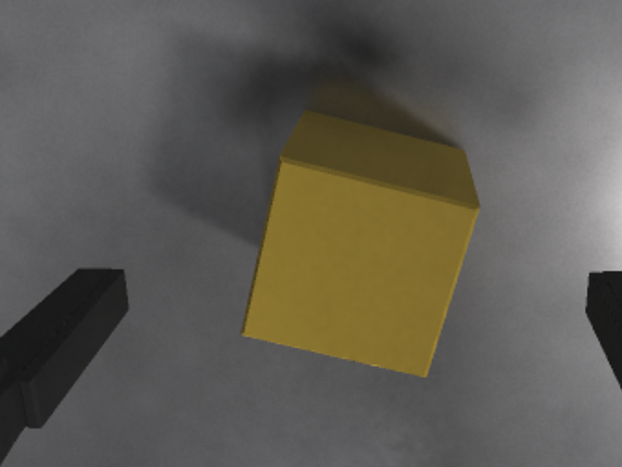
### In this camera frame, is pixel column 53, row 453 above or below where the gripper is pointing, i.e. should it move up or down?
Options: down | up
down

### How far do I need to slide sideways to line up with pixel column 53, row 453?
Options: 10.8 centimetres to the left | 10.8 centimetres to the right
10.8 centimetres to the left

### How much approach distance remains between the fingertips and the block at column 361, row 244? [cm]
2.3 centimetres

